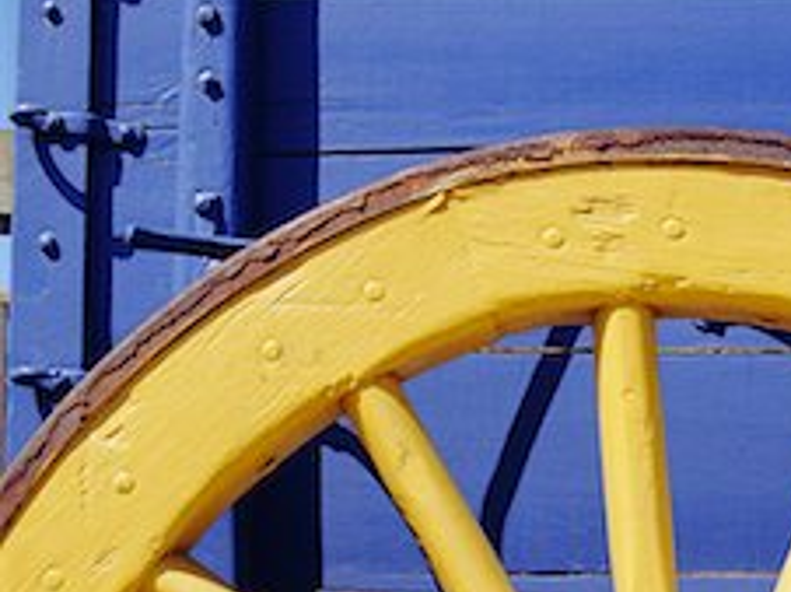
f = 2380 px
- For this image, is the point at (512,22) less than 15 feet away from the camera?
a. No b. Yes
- b. Yes
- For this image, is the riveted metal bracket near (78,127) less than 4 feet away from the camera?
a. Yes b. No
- b. No
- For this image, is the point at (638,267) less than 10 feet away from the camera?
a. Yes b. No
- a. Yes
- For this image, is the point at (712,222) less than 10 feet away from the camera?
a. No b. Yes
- b. Yes
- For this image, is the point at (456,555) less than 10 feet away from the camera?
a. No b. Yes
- b. Yes
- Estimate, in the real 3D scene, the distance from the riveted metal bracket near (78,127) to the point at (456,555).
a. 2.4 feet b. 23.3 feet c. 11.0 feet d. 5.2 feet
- a. 2.4 feet
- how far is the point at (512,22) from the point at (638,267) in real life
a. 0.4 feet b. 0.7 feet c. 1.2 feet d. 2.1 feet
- d. 2.1 feet
